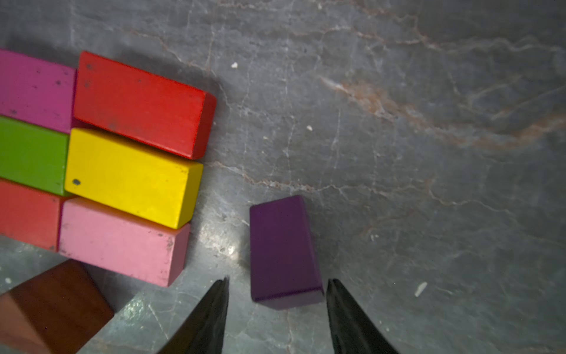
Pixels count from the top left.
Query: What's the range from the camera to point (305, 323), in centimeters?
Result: 11.3 cm.
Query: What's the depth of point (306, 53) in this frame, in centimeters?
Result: 9.4 cm.
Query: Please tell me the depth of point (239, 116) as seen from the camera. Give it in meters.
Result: 0.100 m.
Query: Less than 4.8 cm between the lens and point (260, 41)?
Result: No.
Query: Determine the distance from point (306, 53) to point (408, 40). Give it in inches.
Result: 1.8 in.
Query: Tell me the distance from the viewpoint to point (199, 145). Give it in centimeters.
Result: 9.5 cm.
